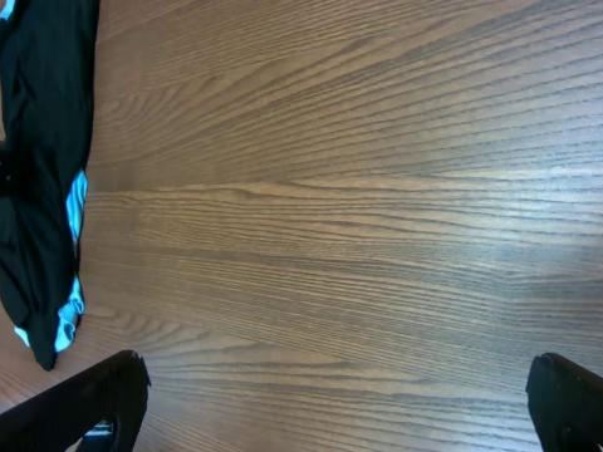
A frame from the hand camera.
Point (89, 153) is how far from the camera? Tell me briefly. Answer: 607 mm from the camera.
Point (209, 211) is how far from the camera? Tell me briefly. Answer: 463 mm from the camera.
Point (68, 312) is how far from the camera? Tell me briefly. Answer: 620 mm from the camera.
Point (250, 352) is how far from the camera? Tell me briefly. Answer: 432 mm from the camera.
Point (437, 195) is how far from the camera? Tell me briefly. Answer: 311 mm from the camera.
Point (44, 153) is how far from the camera? Tell me briefly. Answer: 633 mm from the camera.
